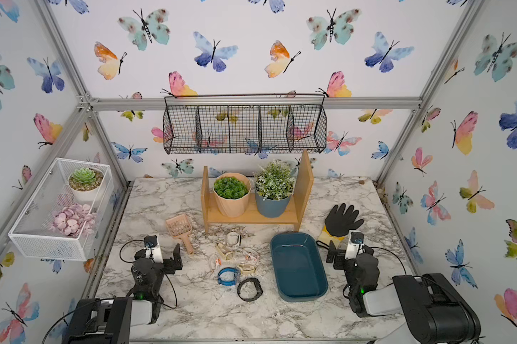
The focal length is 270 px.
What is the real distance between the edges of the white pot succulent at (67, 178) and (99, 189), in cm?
8.8
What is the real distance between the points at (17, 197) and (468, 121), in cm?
123.2
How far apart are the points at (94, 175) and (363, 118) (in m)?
0.96
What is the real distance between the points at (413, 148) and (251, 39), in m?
0.73
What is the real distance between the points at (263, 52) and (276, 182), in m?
0.41
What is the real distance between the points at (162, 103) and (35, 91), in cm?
36.2
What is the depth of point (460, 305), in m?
0.48
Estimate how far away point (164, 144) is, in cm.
90.8
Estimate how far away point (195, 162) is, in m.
1.21
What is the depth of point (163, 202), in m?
1.16
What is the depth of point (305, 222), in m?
1.09
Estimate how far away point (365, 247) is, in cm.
87.2
